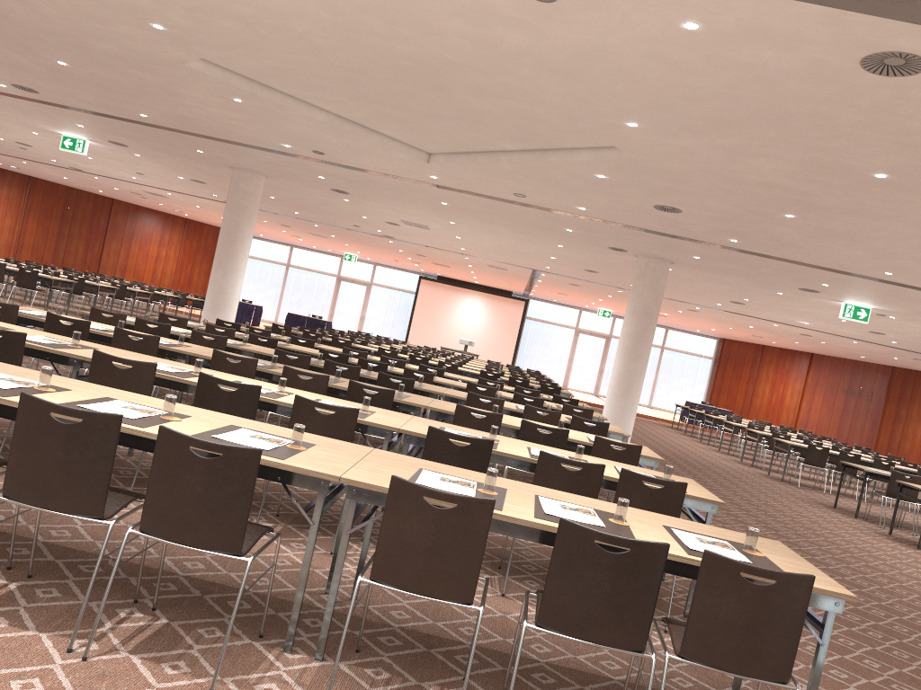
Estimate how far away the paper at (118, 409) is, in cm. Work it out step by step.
Edge pixels: (77, 405), (160, 411)
Real size ~ 41.0 cm
Size in the image = sqrt((160 - 77)**2 + (411 - 405)**2) = 83 px
Focal length ~ 800 px
Depth = focal length * real size / size in the image = 800 * 41.0 / 83 = 395.2 cm
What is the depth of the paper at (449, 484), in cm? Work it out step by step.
Edge pixels: (417, 476), (476, 490)
Real size ~ 29.4 cm
Size in the image = sqrt((476 - 417)**2 + (490 - 476)**2) = 61 px
Depth = focal length * real size / size in the image = 800 * 29.4 / 61 = 385.6 cm
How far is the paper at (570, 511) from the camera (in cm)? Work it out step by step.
Edge pixels: (539, 504), (601, 519)
Real size ~ 30.6 cm
Size in the image = sqrt((601 - 539)**2 + (519 - 504)**2) = 64 px
Depth = focal length * real size / size in the image = 800 * 30.6 / 64 = 382.5 cm
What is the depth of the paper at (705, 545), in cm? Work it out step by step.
Edge pixels: (670, 529), (751, 562)
Real size ~ 41.4 cm
Size in the image = sqrt((751 - 670)**2 + (562 - 529)**2) = 87 px
Depth = focal length * real size / size in the image = 800 * 41.4 / 87 = 380.7 cm
